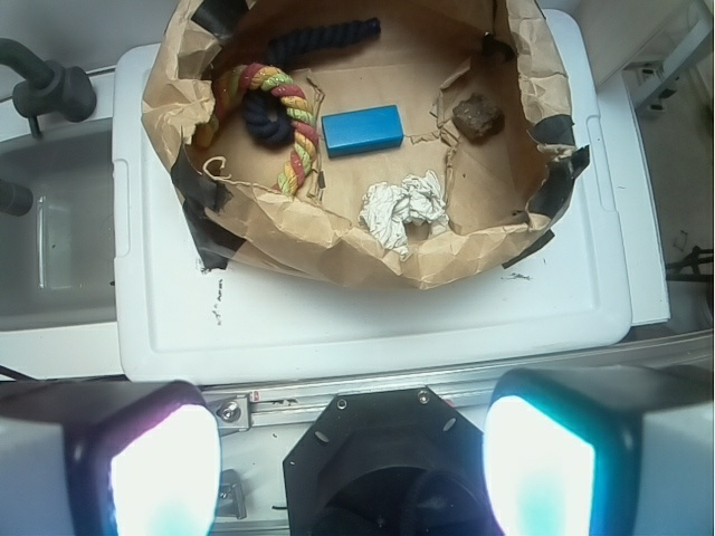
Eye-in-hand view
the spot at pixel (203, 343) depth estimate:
0.29 metres
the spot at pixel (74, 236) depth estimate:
0.32 metres
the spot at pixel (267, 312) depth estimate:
0.29 metres
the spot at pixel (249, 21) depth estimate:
0.26 metres
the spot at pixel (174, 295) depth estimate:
0.30 metres
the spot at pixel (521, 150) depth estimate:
0.29 metres
